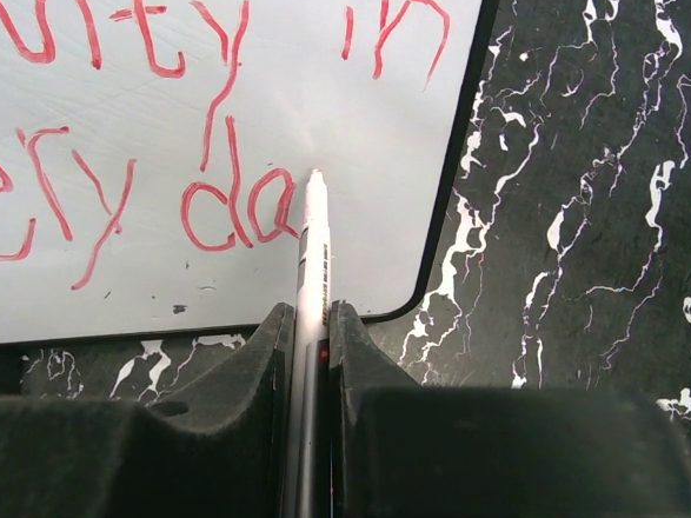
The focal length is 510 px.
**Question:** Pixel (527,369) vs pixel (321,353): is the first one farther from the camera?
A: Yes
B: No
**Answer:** A: Yes

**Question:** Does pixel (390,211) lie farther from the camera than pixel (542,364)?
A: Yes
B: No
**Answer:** B: No

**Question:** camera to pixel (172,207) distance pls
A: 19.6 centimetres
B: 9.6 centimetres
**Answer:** A: 19.6 centimetres

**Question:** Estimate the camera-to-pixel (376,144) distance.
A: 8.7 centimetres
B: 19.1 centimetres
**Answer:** B: 19.1 centimetres

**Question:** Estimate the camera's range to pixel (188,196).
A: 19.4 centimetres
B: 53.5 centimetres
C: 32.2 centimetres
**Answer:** A: 19.4 centimetres

